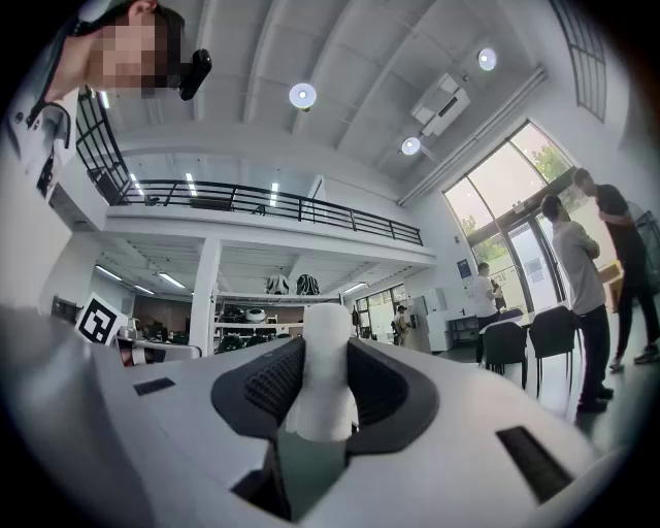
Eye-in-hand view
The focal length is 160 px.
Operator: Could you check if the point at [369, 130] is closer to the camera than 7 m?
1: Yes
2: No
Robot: 1
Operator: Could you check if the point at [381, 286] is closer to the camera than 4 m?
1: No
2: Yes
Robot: 1
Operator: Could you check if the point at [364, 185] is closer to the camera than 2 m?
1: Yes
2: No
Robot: 2
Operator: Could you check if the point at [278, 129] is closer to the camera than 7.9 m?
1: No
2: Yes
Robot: 2
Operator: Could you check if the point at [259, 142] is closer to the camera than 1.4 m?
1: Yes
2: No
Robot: 2
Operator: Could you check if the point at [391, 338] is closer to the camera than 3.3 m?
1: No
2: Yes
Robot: 1
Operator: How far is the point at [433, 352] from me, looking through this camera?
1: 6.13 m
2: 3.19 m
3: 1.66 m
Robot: 2
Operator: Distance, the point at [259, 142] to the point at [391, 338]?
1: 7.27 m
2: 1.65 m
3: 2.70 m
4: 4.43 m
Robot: 1
